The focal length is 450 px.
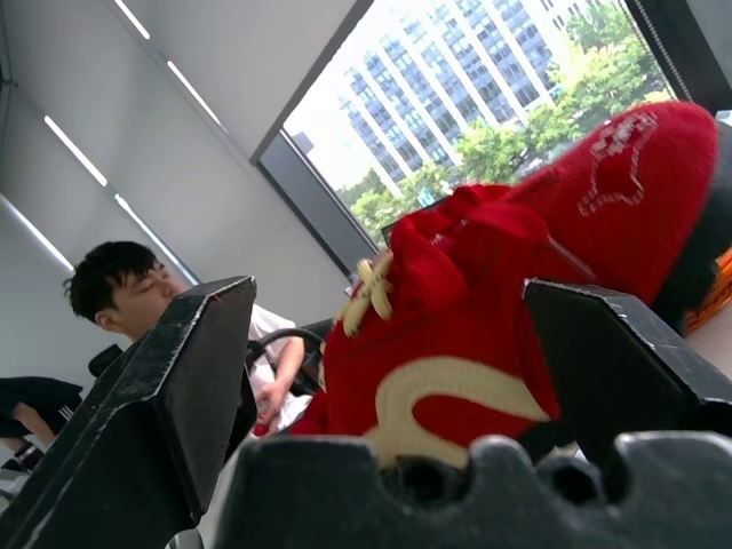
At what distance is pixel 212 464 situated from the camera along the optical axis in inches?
2.89

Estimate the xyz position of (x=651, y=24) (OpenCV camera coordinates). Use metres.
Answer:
(0.437, -0.377, 0.669)

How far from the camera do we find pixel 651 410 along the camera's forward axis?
0.212 ft

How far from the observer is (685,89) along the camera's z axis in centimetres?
69.1

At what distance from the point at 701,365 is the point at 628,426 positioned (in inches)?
0.56

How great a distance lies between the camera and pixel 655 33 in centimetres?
67.3

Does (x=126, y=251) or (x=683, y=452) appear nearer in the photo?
(x=683, y=452)

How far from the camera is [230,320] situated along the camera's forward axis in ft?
0.29

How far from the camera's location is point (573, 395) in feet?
0.28

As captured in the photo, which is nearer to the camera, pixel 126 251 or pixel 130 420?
pixel 130 420

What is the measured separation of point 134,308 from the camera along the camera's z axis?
0.93 meters

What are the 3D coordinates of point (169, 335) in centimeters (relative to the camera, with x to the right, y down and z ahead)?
(-2.9, 0.9, 6.8)

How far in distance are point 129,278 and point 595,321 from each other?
998 mm

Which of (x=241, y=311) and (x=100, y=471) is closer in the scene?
(x=100, y=471)

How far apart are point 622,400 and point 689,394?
13 mm

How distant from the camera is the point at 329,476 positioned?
46 millimetres

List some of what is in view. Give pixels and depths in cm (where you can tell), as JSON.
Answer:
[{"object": "person", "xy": [113, 286], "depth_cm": 92.2}, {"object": "shoe", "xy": [493, 321]}]
